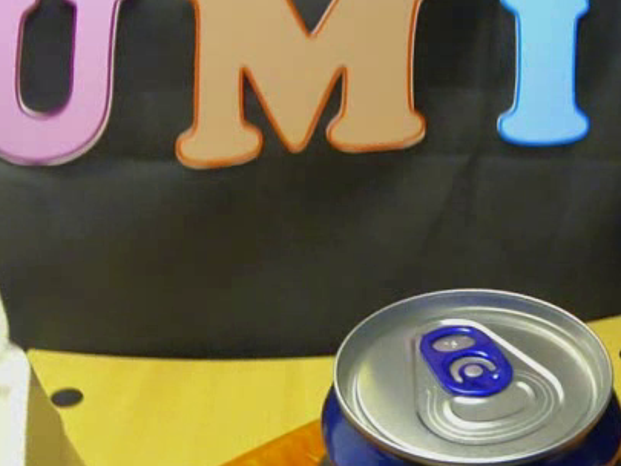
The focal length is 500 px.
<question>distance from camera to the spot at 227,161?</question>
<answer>Roughly 63.5 centimeters from the viewpoint.</answer>
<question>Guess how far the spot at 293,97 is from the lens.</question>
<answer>Around 60.7 centimeters.</answer>
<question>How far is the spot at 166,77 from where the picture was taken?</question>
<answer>It's about 58.8 centimeters away.</answer>
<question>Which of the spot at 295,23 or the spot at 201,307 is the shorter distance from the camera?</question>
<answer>Going with the spot at 295,23.</answer>
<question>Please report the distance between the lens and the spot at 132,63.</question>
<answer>Around 57.8 centimeters.</answer>
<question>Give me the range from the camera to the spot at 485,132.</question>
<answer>The depth is 64.8 centimeters.</answer>
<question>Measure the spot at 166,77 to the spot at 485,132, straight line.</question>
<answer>That's roughly 45.5 centimeters.</answer>
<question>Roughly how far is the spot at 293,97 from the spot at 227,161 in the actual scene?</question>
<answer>roughly 12.8 centimeters</answer>
